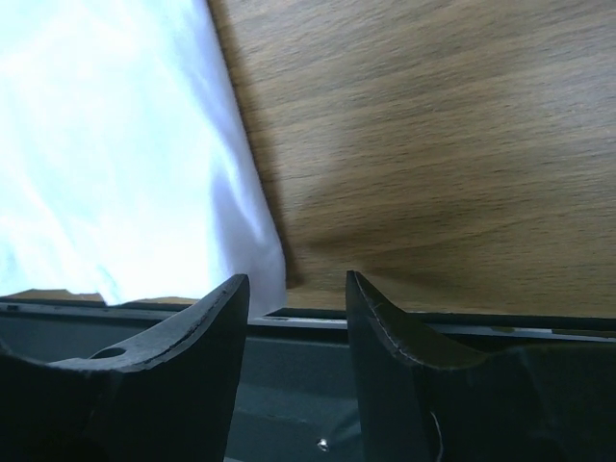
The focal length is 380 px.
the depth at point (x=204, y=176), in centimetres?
Somewhere near 15.8 centimetres.
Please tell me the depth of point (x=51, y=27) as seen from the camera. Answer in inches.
6.0 inches, roughly.
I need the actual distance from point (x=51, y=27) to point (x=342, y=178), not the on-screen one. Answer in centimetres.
The distance is about 13.4 centimetres.
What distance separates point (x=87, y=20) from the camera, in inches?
I'd say 5.7 inches.
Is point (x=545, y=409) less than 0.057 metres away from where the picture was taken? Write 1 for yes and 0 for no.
1
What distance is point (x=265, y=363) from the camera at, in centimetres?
Roughly 21.7 centimetres.
